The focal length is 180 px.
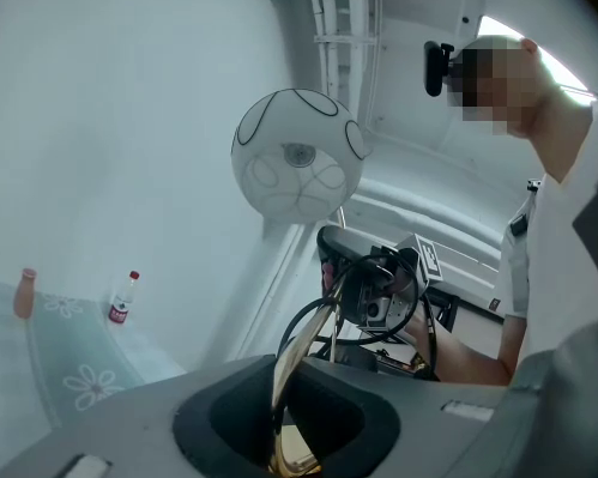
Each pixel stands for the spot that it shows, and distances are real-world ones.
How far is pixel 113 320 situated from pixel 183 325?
724mm

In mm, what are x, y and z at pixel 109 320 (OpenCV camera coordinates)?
(-636, 269, 376)

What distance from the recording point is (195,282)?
3.384 ft

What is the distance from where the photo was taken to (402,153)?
6.314 feet

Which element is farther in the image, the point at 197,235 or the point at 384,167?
the point at 384,167

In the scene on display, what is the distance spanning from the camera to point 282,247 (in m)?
1.532

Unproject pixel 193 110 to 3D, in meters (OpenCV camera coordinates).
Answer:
(-0.459, -0.609, 0.661)

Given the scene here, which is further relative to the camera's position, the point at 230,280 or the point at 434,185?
the point at 434,185

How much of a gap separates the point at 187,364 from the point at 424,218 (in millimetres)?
2282

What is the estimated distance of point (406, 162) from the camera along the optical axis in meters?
1.881

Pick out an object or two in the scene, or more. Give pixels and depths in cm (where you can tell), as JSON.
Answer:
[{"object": "globe", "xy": [297, 169]}, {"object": "red-capped bottle", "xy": [124, 300], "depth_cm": 41.3}]

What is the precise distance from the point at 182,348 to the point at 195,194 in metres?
1.124

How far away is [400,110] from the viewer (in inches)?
64.94

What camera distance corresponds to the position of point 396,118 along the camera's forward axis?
1.743 metres

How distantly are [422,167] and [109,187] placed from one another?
2.577 meters

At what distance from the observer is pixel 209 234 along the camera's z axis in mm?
1048

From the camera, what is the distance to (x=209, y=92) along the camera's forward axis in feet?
2.275

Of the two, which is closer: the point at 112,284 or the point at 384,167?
the point at 112,284
